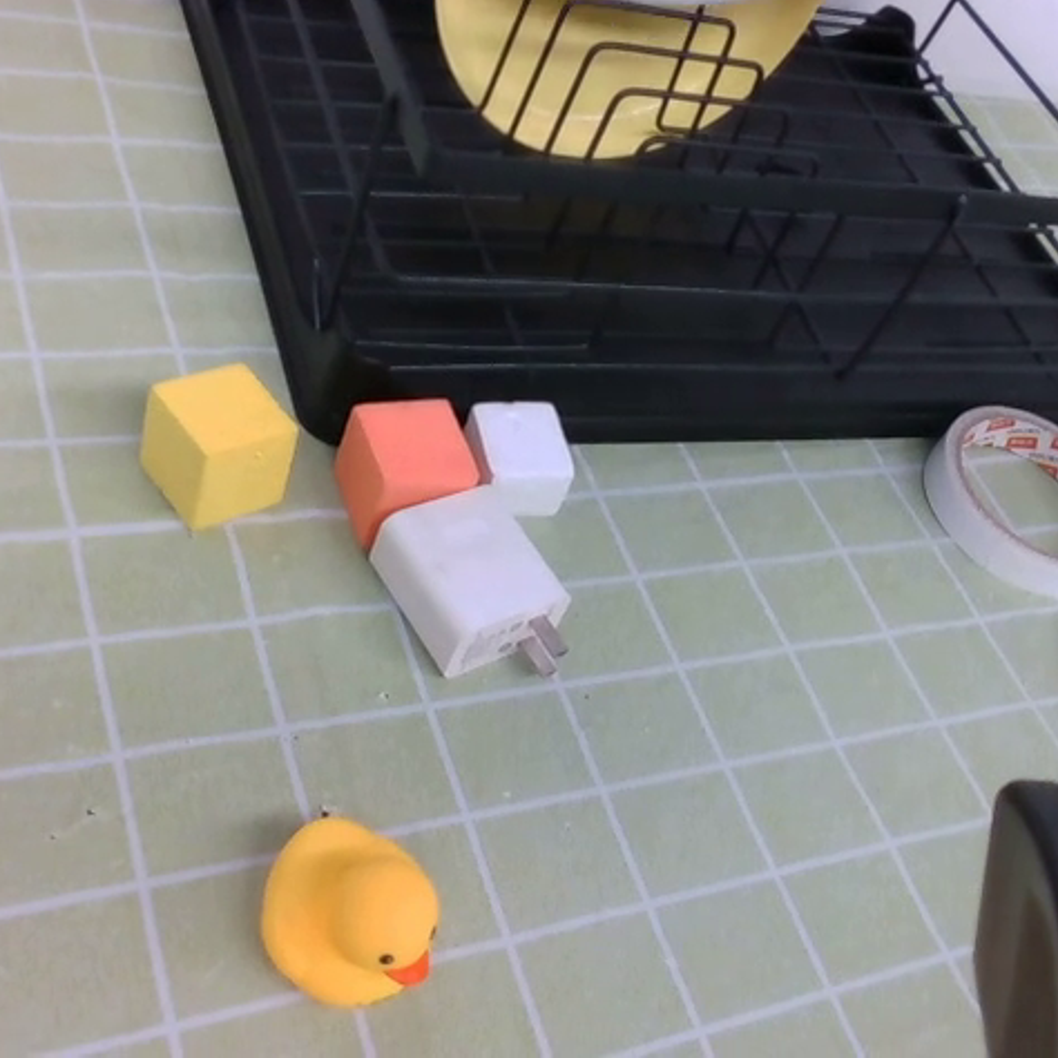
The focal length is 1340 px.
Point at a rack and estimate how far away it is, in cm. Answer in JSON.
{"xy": [826, 264], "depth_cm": 65.8}
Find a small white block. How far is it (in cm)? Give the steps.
Location: (518, 443)
Edge pixels: (476, 458), (570, 458)
Span in pixels = 570 - 476 = 94 px
Physical span ≈ 3.5 cm
Distance = focal length · physical span / span in pixels = 1340 · 3.5 / 94 = 49.9 cm
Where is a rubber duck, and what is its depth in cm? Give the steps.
Location: (349, 900)
Edge pixels: (332, 1002), (367, 829)
Span in pixels = √((367 - 332)² + (1002 - 829)²) = 177 px
Physical span ≈ 4.6 cm
Distance = focal length · physical span / span in pixels = 1340 · 4.6 / 177 = 34.8 cm
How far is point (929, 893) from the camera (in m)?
0.453
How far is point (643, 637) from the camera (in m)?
0.486
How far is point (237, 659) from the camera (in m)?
0.429
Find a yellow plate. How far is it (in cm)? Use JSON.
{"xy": [757, 30], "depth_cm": 61.6}
